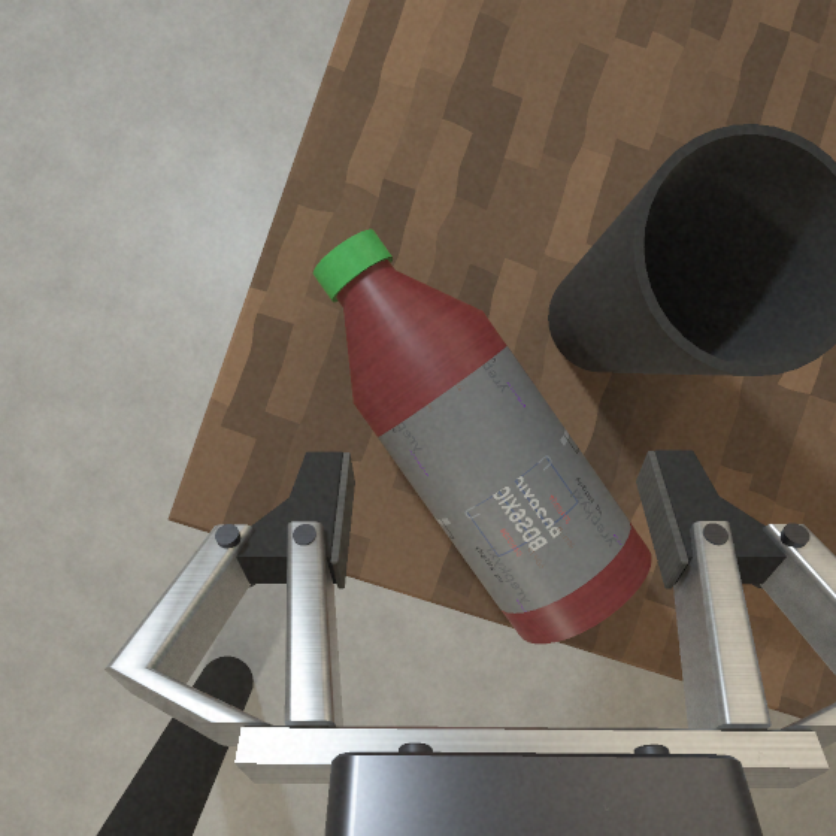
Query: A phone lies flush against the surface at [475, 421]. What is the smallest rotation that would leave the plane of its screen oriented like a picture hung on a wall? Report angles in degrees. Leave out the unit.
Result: 89
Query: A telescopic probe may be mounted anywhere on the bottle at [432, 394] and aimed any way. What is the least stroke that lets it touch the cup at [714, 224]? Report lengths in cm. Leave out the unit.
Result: 2.5
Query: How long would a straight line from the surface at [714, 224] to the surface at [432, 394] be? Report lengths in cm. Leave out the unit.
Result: 12.1
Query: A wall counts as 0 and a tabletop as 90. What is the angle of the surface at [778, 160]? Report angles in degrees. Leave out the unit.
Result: 6
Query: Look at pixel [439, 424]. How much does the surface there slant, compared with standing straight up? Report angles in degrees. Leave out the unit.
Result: 69
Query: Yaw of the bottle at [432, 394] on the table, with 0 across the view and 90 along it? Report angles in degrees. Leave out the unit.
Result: 54
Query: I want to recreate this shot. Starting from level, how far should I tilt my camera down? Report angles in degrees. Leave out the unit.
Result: 85
